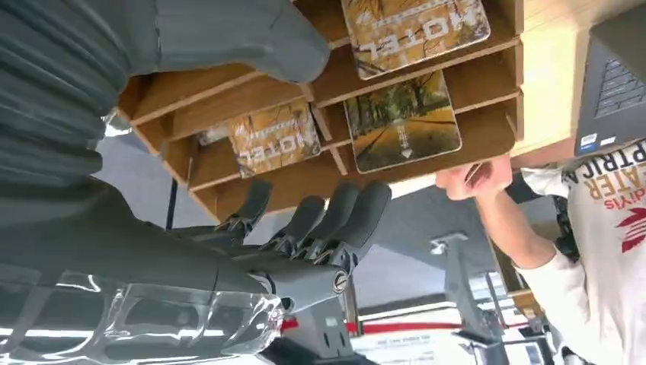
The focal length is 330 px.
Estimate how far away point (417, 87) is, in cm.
16.3
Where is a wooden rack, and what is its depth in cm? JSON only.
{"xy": [176, 104], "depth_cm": 17.9}
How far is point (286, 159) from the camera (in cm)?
17.9
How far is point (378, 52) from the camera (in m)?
0.139
